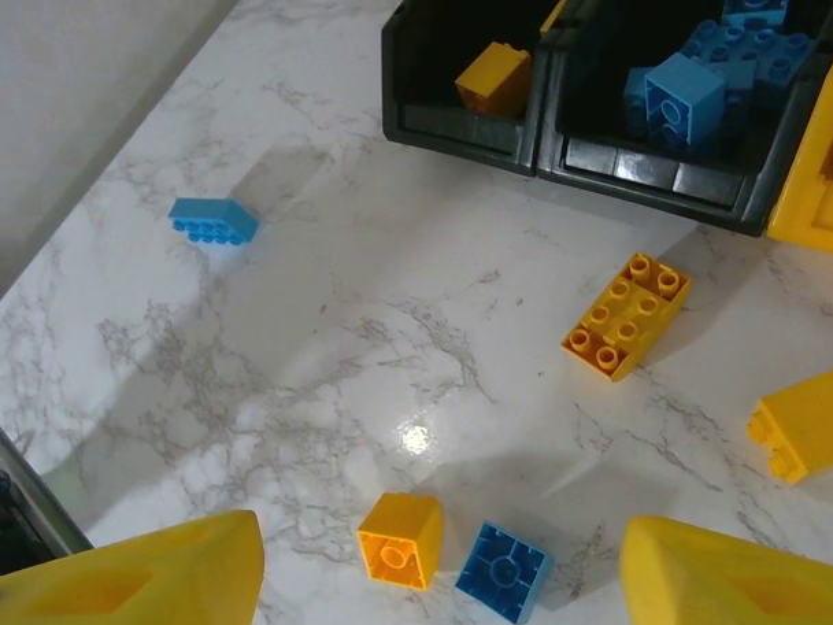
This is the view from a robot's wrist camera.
If the light blue lego at (208, 219) and the yellow lego at (640, 302) swapped places, which way would the yellow lego at (640, 302) have to move across the image, right or left?
Left
Which side of the yellow lego at (640, 302), left or right from the camera's view, can a gripper come in from sideways with no risk of bumping the light blue lego at (208, 219)?
Right
